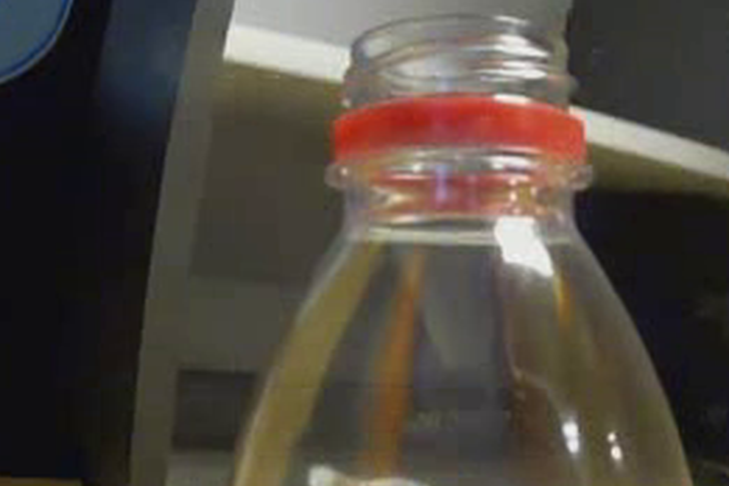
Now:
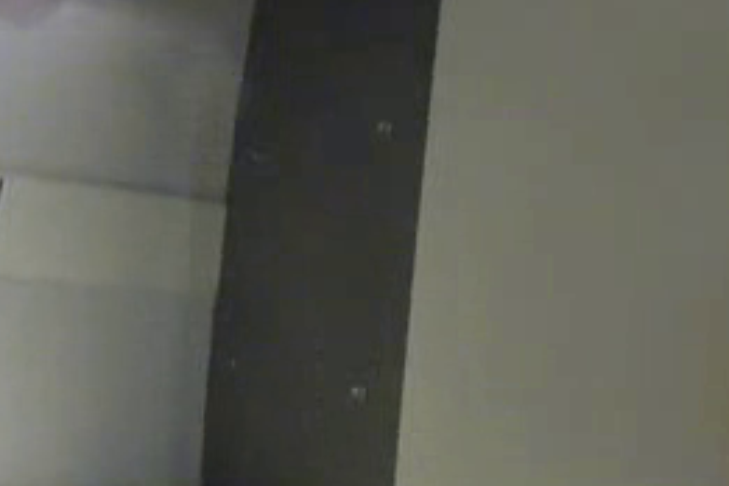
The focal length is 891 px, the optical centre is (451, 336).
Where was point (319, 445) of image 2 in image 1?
[697, 91]
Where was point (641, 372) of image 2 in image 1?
out of view
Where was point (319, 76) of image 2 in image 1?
out of view
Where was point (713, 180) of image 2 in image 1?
out of view
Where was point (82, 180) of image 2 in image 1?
out of view
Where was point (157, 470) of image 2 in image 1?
hidden
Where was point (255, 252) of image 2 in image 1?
out of view
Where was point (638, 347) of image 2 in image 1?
out of view
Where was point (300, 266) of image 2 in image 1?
out of view
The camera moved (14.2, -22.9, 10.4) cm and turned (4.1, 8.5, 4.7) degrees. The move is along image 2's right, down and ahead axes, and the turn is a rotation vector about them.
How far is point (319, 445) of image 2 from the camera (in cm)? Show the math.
Match in image 1: (697, 91)
Lens distortion: too large to triangulate
Depth ≈ 50.2 cm
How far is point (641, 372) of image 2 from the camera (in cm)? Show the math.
Match in image 1: out of view, so can't triangulate
Depth ≈ 31.4 cm
